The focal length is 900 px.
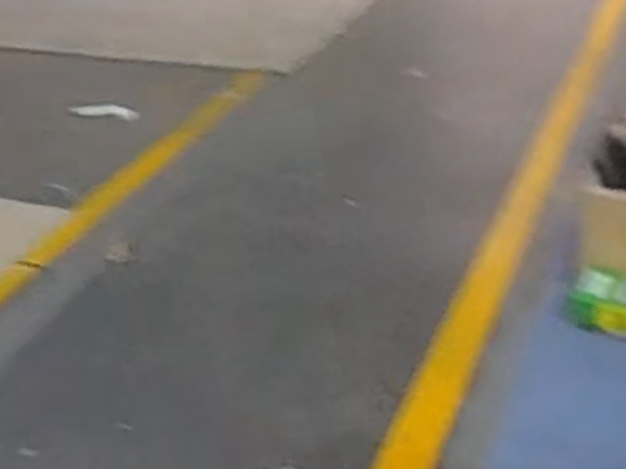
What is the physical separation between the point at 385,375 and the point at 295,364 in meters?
0.232

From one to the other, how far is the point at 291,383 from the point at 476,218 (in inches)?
31.68

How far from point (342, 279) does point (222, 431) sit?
661 mm

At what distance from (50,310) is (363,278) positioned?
851mm

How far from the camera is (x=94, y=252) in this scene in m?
2.771

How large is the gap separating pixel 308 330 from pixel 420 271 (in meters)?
0.424

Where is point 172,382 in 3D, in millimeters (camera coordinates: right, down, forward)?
(-340, 361, 2214)

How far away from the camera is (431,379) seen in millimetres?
2128

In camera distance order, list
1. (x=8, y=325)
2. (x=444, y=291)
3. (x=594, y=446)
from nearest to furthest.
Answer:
(x=594, y=446) → (x=8, y=325) → (x=444, y=291)

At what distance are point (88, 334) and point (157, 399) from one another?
0.271m

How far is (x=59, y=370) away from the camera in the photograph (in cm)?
215.5

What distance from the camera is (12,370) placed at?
2.131 metres

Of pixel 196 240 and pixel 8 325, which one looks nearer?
pixel 8 325

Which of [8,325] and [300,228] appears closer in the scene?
[8,325]

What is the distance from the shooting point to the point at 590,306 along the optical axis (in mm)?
999

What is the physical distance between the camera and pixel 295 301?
8.314 feet

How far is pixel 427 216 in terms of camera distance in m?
2.714

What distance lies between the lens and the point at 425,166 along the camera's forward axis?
279.3 cm

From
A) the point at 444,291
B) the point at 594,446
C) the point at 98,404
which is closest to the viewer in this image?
the point at 594,446

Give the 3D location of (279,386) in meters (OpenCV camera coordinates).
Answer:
(-0.083, 0.383, 2.270)

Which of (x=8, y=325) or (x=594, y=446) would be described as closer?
(x=594, y=446)

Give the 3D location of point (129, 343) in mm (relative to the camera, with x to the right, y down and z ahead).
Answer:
(-465, 278, 2329)

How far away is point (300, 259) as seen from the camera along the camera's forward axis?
2.630 metres
